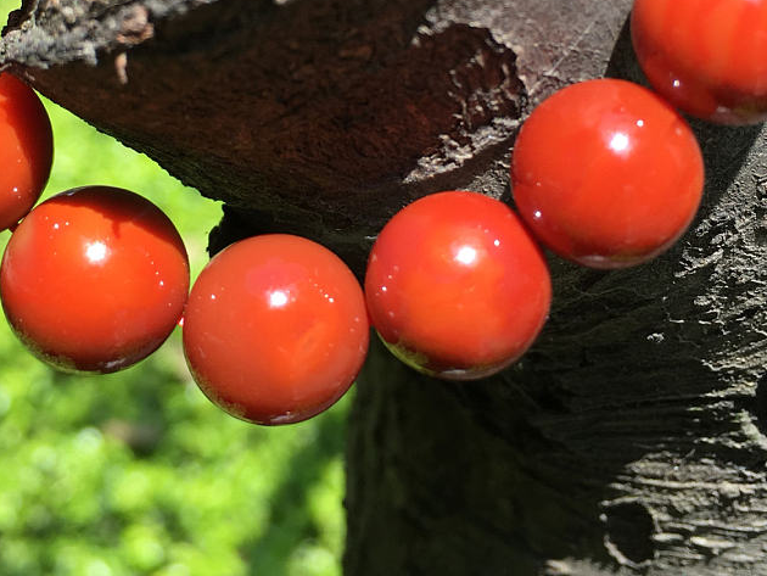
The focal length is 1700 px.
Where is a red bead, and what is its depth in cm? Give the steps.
Pixel: (458, 286)
Endpoints: (414, 201), (499, 369)
Apparent span = √((499 − 414)² + (369 − 201)²) = 188 px
Physical span ≈ 1.4 cm
Depth = focal length × physical span ÷ apparent span = 1700 × 1.4 ÷ 188 = 12.7 cm
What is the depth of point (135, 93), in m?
0.123
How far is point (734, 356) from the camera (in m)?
0.146
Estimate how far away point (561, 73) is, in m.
0.127
